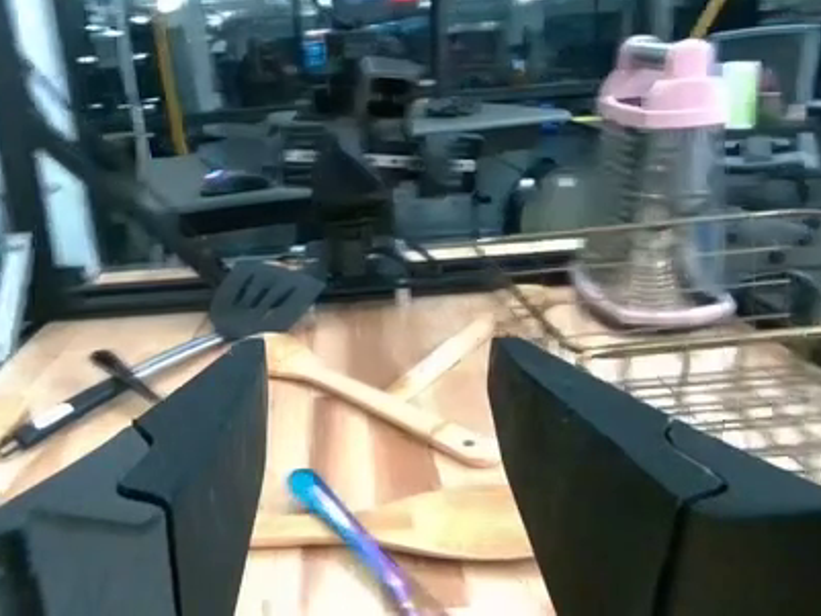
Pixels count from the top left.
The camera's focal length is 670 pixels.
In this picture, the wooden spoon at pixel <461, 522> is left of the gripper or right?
Right

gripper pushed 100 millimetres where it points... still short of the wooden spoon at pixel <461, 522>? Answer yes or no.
Yes

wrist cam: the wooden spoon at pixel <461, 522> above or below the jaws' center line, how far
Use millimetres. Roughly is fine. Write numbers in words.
Two hundred twenty-one millimetres down

